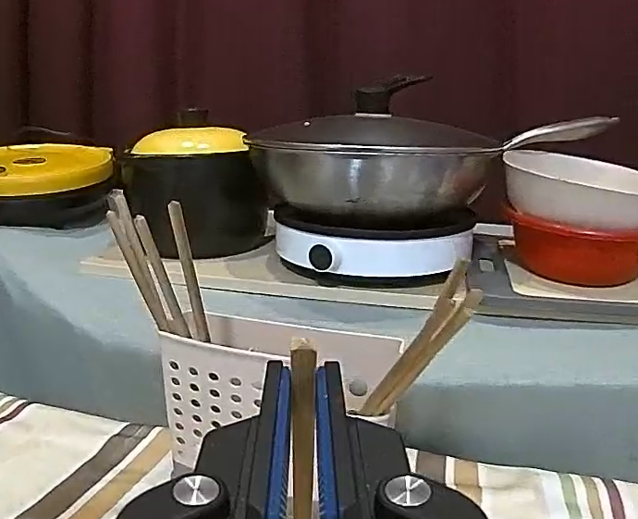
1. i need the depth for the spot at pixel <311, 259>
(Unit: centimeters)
The camera is 63.8 centimetres from the spot at pixel <311, 259>.
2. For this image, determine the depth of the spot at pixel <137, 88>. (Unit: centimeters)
It's roughly 114.2 centimetres from the lens.
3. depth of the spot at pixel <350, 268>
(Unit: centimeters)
The camera is 63.3 centimetres from the spot at pixel <350, 268>.
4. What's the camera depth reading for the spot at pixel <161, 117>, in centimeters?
The depth is 116.8 centimetres.
